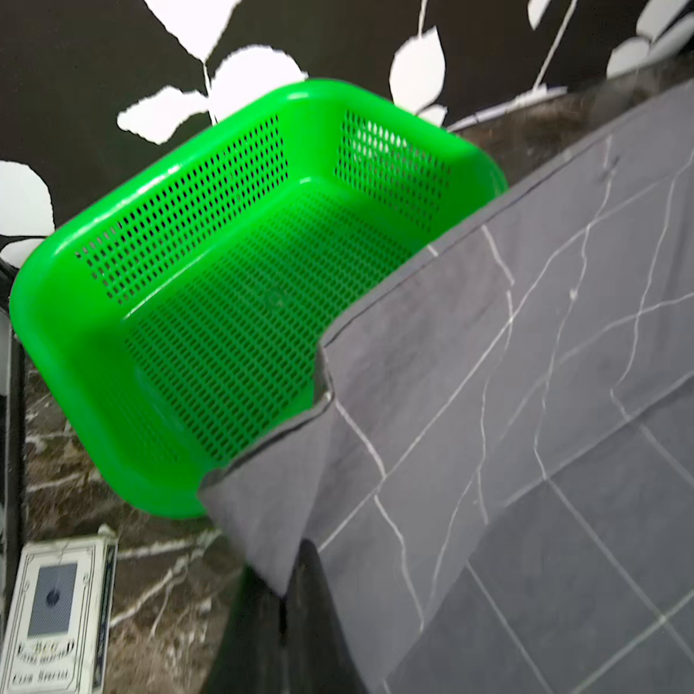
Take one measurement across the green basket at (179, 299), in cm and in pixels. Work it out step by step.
Physical span ≈ 37.3 cm
Edge pixels: (73, 425), (397, 107)
Span in the image = √((397 - 73)² + (425 - 107)²) = 454 px
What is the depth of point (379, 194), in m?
0.42
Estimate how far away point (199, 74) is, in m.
0.37
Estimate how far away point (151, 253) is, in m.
0.39
